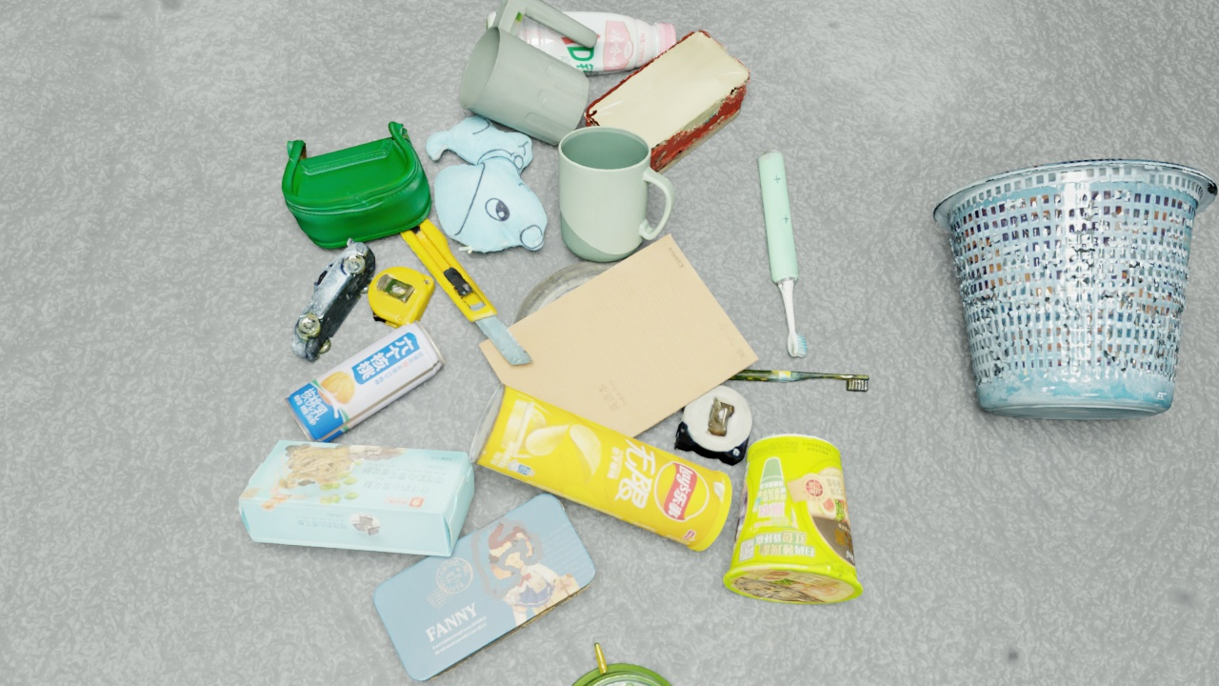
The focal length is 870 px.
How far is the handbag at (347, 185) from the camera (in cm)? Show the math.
Endpoints: (284, 200), (425, 173)
Physical span ≈ 13.8 cm
Apparent span = sqrt((425 - 284)^2 + (200 - 173)^2) = 144 px
Distance from the camera = focal length * physical span / apparent span = 870 * 13.8 / 144 = 83.4 cm
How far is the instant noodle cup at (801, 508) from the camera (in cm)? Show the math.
Endpoints: (792, 434), (792, 603)
Physical span ≈ 14.4 cm
Apparent span = 603 - 434 = 169 px
Distance from the camera = focal length * physical span / apparent span = 870 * 14.4 / 169 = 74.1 cm
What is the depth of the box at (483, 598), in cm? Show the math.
Endpoints: (390, 639), (577, 535)
Physical span ≈ 17.7 cm
Apparent span = sqrt((577 - 390)^2 + (639 - 535)^2) = 214 px
Distance from the camera = focal length * physical span / apparent span = 870 * 17.7 / 214 = 72.0 cm
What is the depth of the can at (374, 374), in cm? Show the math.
Endpoints: (297, 424), (433, 342)
Physical span ≈ 14.1 cm
Apparent span = sqrt((433 - 297)^2 + (424 - 342)^2) = 159 px
Distance from the camera = focal length * physical span / apparent span = 870 * 14.1 / 159 = 77.2 cm
